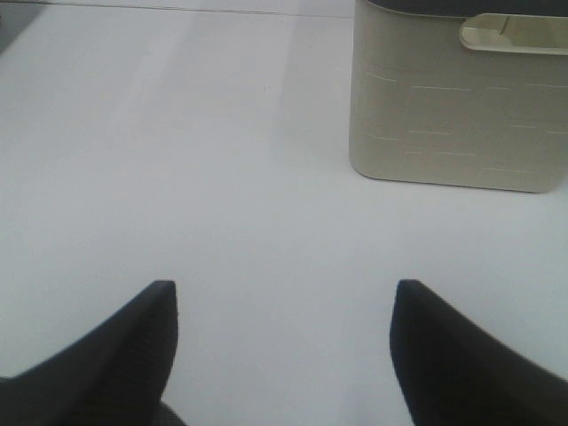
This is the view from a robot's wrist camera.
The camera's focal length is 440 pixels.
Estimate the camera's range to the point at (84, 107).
537 mm
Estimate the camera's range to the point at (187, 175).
469 mm
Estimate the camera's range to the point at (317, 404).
328 mm
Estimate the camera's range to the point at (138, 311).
96 mm
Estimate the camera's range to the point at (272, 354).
351 mm
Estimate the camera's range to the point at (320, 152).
491 mm
